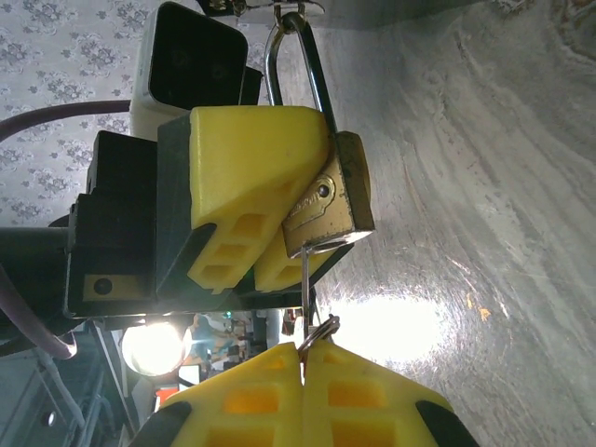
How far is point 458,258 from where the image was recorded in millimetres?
123

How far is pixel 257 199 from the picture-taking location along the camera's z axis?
0.092 metres

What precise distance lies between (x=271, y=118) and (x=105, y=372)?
466.5cm

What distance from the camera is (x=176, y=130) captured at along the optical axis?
0.362 ft

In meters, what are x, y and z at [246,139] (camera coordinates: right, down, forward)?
(-0.014, -0.022, 0.094)

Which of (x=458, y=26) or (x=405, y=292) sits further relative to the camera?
(x=405, y=292)

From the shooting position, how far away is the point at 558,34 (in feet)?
0.270

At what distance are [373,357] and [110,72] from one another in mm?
620

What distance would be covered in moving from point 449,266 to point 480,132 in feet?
0.154

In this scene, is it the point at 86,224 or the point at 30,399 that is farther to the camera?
the point at 30,399

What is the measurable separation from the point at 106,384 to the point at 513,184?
467.5 centimetres

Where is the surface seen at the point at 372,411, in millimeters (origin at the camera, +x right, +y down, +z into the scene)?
(12, 31, 61)

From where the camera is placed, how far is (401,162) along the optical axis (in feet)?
0.536

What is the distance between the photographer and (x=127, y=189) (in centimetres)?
13.5

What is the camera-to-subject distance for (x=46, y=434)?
3465 mm

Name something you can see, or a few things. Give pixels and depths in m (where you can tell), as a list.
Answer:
- small key ring (318, 328)
- small brass padlock (340, 196): 0.089 m

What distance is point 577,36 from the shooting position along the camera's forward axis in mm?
78

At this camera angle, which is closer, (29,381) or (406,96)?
(406,96)
